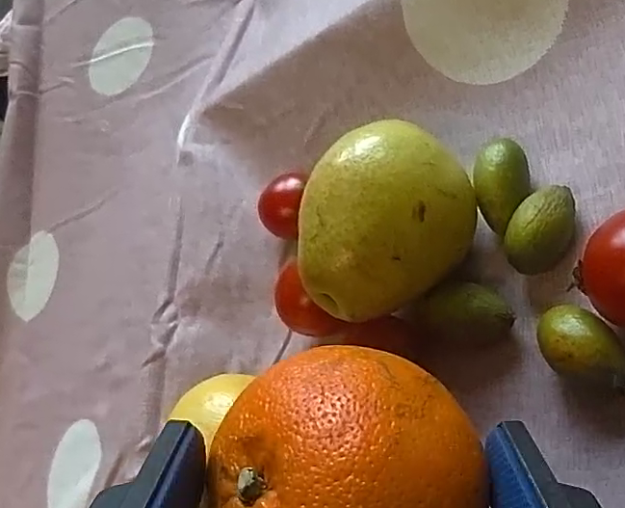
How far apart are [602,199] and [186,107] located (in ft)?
0.947

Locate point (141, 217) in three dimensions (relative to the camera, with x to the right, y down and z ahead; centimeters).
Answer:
(-10.8, -2.3, 36.4)

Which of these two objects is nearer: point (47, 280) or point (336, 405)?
point (336, 405)

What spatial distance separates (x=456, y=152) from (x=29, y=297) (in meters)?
0.355

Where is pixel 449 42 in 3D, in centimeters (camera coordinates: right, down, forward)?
(5.2, -8.2, 21.5)

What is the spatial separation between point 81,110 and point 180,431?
0.405 meters

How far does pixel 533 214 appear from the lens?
0.160 meters

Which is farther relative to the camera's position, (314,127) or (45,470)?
(45,470)

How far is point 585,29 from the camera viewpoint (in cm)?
18.2

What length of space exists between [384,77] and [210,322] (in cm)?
12.4

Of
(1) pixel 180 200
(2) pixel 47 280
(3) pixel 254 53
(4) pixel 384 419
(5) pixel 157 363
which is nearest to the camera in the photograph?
(4) pixel 384 419

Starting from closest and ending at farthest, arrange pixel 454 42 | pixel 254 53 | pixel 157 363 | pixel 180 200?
pixel 454 42 → pixel 157 363 → pixel 180 200 → pixel 254 53

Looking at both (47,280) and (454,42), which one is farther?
(47,280)

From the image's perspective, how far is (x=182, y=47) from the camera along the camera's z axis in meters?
0.410

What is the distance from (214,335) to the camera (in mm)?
242

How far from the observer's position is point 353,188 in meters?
0.162

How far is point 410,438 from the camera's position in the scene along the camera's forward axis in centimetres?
10.0

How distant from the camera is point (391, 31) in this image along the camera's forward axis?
0.750 feet

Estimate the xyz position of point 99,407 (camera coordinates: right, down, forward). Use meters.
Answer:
(-0.124, 0.087, 0.320)

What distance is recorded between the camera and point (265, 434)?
105 mm

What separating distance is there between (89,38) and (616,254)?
463 mm

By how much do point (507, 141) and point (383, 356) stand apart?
0.098m

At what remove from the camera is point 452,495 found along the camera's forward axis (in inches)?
3.86
